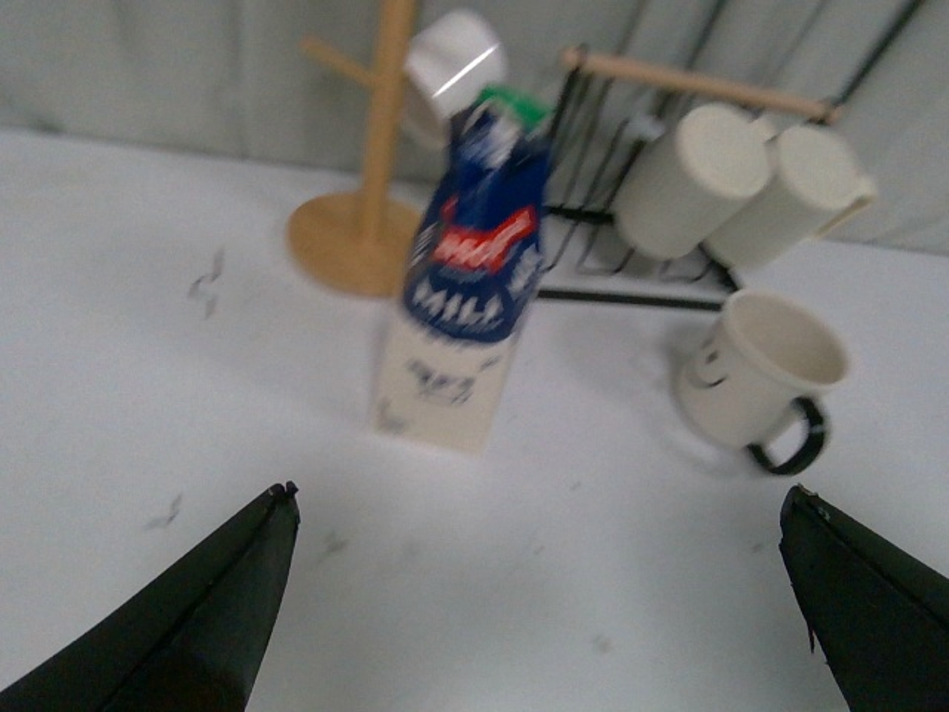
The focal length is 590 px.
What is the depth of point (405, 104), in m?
0.423
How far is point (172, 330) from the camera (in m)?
0.395
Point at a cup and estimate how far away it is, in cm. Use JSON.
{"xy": [773, 384], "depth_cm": 37.9}
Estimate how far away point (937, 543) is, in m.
0.431
